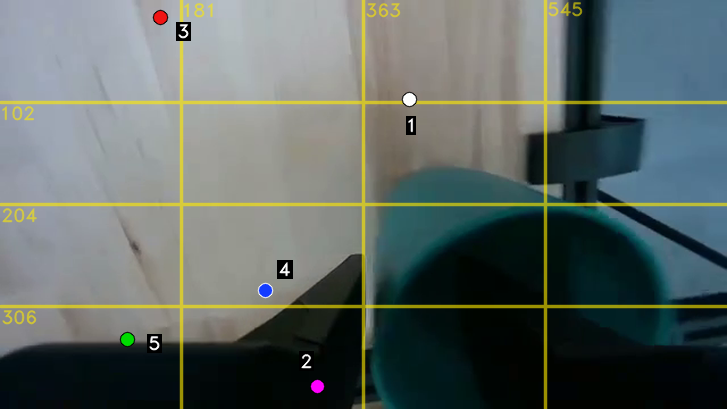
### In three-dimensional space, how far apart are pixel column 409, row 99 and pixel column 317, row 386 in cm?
Approximately 15.2 centimetres

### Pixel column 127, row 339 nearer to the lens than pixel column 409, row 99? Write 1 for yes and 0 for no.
0

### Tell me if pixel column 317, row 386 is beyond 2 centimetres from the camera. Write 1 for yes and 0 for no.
1

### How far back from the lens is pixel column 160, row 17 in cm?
Approximately 16.1 centimetres

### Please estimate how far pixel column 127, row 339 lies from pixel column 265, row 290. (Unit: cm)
Approximately 8.6 centimetres

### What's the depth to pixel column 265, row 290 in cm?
Approximately 20.7 centimetres

